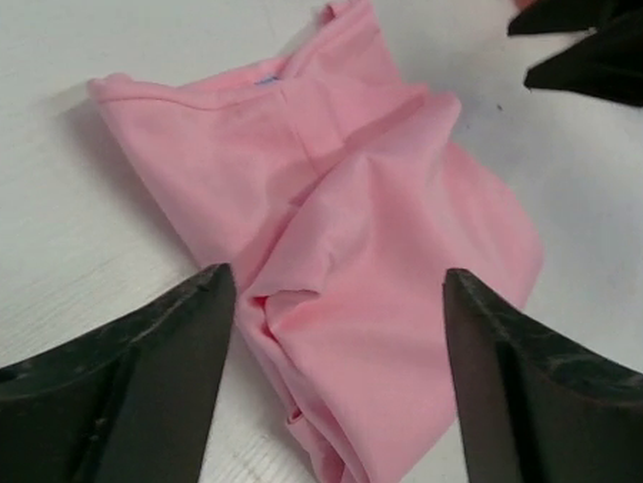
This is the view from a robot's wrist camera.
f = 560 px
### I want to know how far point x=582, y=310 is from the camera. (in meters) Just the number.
0.423

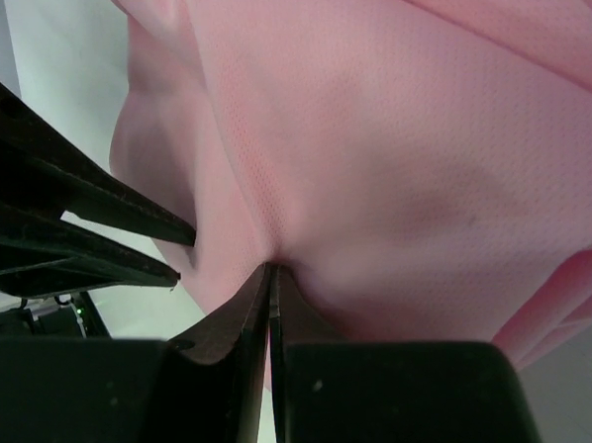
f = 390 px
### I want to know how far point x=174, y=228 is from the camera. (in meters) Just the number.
0.163

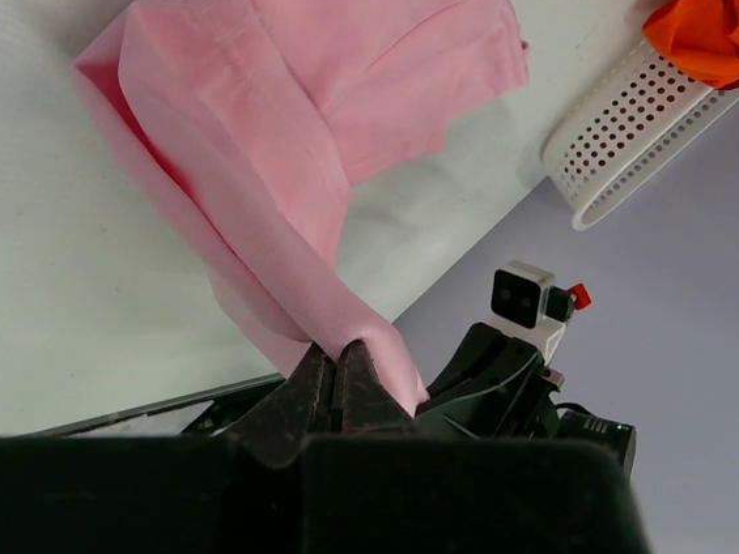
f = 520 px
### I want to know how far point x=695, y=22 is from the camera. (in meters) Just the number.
0.442

